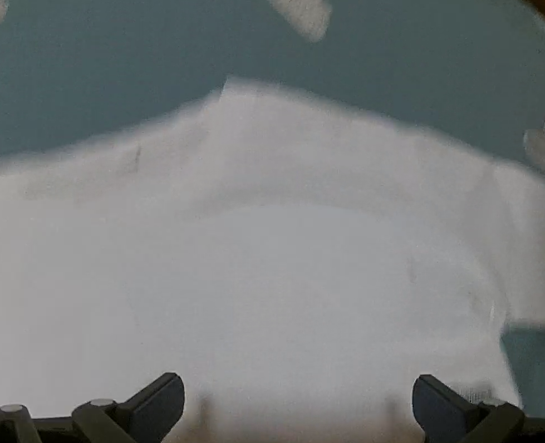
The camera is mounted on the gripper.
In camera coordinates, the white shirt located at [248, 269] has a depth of 241 mm.
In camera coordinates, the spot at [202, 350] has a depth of 211 mm.
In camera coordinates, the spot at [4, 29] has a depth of 337 mm.
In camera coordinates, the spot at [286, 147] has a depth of 295 mm.
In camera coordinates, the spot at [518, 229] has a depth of 300 mm.
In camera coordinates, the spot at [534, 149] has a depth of 365 mm.
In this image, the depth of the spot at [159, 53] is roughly 333 mm.
